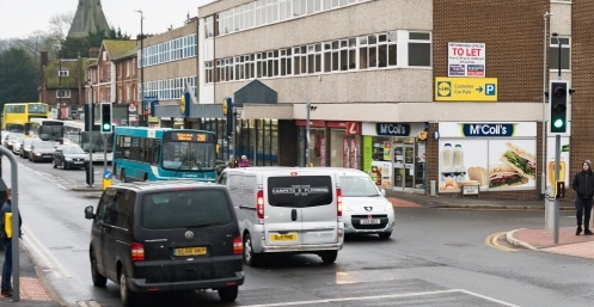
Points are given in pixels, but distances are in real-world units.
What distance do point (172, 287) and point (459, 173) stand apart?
2986 centimetres

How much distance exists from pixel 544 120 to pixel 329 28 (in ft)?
40.2

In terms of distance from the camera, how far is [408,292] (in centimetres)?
1792

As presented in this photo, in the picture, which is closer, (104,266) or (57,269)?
(104,266)

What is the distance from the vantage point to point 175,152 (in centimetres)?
4224

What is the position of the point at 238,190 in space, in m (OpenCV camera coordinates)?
(-1.19, 0.76, 22.50)

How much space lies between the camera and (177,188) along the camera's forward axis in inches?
650

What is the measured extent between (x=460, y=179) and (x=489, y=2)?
7.54 m

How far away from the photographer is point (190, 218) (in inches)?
644

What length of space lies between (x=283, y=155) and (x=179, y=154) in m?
19.6

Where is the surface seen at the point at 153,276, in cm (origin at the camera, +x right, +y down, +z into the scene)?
(-210, 181, 1617)

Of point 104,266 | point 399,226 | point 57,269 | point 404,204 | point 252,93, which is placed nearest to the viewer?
point 104,266

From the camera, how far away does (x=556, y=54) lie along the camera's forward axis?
45866mm

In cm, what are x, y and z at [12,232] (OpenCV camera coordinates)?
(-420, 117, 1644)

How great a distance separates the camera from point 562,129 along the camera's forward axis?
24.5 metres

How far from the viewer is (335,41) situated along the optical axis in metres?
52.2

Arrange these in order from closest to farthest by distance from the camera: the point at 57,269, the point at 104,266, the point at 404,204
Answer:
the point at 104,266
the point at 57,269
the point at 404,204

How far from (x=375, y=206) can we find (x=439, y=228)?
167 inches

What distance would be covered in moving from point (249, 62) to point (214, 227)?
50.9 metres

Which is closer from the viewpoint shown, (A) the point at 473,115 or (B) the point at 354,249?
(B) the point at 354,249

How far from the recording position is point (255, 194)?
70.2 feet

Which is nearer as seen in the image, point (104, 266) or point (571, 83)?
point (104, 266)

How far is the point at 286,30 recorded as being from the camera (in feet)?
195
